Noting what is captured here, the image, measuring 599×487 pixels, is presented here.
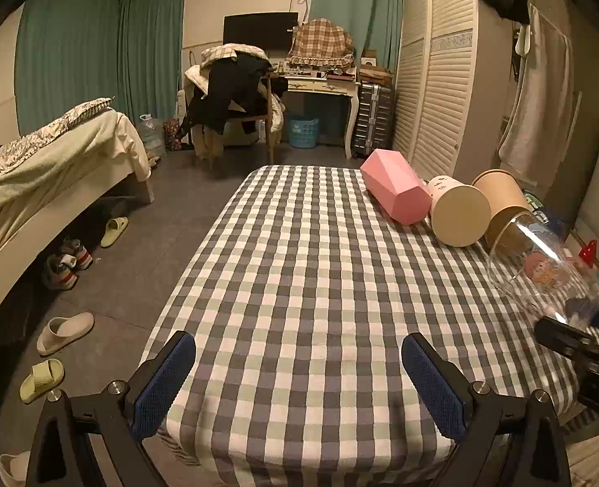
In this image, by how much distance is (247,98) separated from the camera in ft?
4.047

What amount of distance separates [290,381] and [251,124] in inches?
87.00

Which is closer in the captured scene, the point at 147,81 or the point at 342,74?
the point at 342,74

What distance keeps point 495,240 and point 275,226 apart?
0.822 feet

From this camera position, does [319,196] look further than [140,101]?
No

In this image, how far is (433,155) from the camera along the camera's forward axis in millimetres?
1335

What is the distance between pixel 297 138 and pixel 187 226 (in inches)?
59.44

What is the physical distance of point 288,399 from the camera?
0.118 m

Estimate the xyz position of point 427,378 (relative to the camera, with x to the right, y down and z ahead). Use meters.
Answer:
(0.050, 0.052, 0.080)

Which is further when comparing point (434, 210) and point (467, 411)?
point (434, 210)

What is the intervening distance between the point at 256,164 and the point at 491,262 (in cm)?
184.9

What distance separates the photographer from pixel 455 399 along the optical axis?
5.8cm

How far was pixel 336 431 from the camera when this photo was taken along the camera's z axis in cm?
10.3

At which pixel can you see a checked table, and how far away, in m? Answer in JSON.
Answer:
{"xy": [308, 269], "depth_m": 0.202}

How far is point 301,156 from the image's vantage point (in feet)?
6.830

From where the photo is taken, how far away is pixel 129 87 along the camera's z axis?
224.8 centimetres

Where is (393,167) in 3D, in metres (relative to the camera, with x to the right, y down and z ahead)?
(0.108, -0.089, 0.272)

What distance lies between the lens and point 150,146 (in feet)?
6.636
